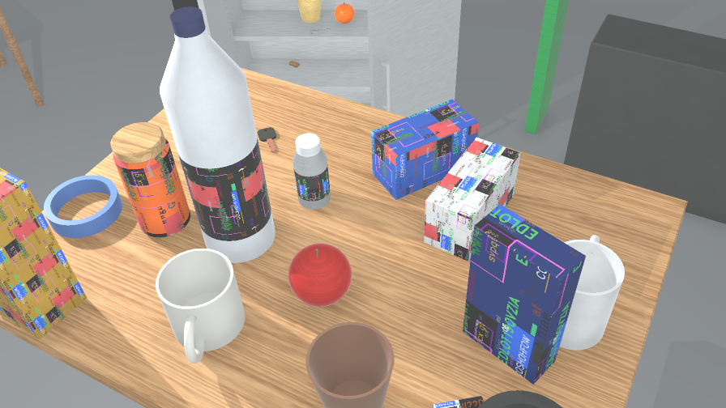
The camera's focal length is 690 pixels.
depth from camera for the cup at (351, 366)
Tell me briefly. Maybe 0.702 m.
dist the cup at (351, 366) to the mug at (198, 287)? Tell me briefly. That's roughly 0.211 m.
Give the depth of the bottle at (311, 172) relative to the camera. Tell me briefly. I'd say 0.852 m.
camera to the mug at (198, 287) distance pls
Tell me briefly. 0.793 m, roughly.
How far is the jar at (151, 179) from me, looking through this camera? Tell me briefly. Roughly 0.798 m.
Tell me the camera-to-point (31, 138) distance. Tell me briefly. Maybe 2.463 m.
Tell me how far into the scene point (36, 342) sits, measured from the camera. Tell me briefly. 0.782 m, roughly.
